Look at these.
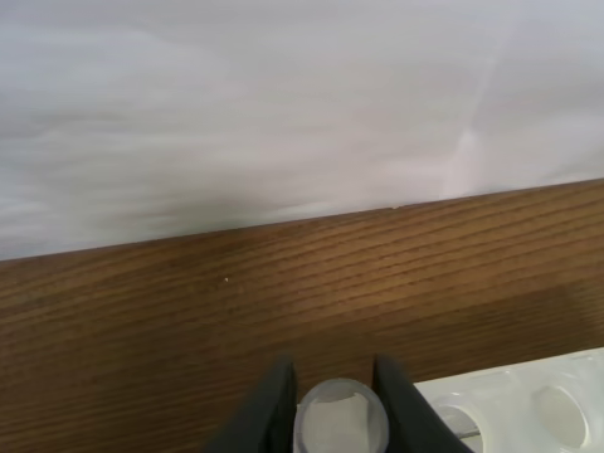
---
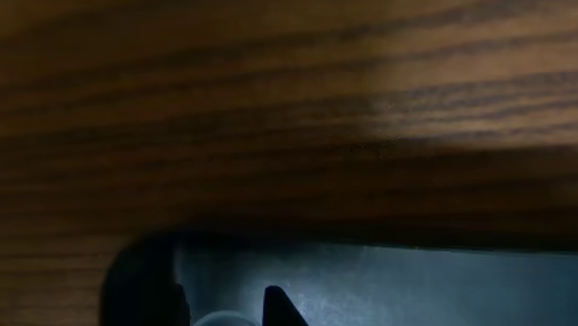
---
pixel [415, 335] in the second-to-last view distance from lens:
218 millimeters
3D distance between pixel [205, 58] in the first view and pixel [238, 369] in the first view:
151 millimeters
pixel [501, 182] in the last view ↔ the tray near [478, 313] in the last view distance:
43 millimeters
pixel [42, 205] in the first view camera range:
238 millimeters
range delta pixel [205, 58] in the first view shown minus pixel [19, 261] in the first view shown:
-77 millimeters
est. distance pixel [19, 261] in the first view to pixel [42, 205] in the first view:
49 millimeters
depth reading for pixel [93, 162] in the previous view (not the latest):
219 millimeters
